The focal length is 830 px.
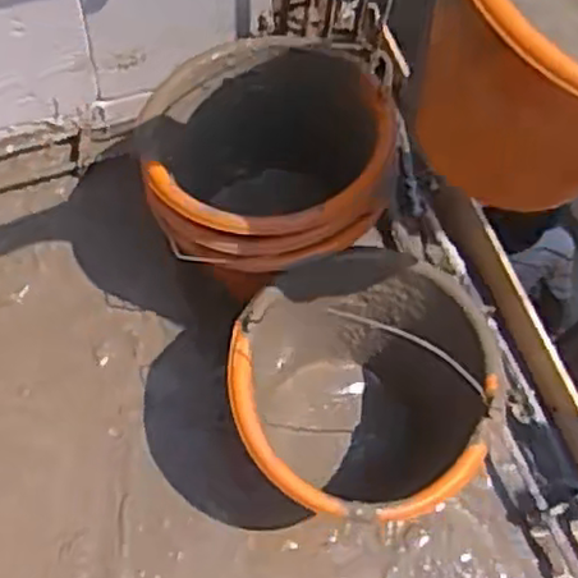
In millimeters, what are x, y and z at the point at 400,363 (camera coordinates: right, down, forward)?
(118, 79, 885)

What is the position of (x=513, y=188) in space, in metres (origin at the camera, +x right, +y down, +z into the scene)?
(0.161, -0.072, 0.601)

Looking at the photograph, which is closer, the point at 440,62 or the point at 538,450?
the point at 440,62

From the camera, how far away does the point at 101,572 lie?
807mm

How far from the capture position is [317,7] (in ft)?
3.522

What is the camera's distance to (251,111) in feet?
3.011

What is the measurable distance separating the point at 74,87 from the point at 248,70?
0.700 feet

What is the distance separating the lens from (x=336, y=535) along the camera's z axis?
0.842 meters

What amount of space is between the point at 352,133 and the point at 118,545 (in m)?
0.493

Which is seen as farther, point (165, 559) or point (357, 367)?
point (357, 367)

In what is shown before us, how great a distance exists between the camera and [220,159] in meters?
0.950

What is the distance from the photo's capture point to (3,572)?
803 mm

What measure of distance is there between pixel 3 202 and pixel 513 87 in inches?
24.43

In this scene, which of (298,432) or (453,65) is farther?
(298,432)

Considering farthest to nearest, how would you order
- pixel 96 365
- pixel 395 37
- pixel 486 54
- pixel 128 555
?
pixel 395 37 → pixel 96 365 → pixel 128 555 → pixel 486 54

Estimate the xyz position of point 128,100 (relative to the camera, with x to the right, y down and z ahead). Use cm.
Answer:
(-19.5, -23.0, 100.0)

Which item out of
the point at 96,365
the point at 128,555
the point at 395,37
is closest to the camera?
the point at 128,555

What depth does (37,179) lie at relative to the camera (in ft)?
3.149

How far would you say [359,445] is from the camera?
0.881 m

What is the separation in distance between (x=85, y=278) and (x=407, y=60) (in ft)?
1.612

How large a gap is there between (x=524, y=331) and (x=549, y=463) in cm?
14.3

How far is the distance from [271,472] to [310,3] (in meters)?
0.633

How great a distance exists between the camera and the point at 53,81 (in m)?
0.932
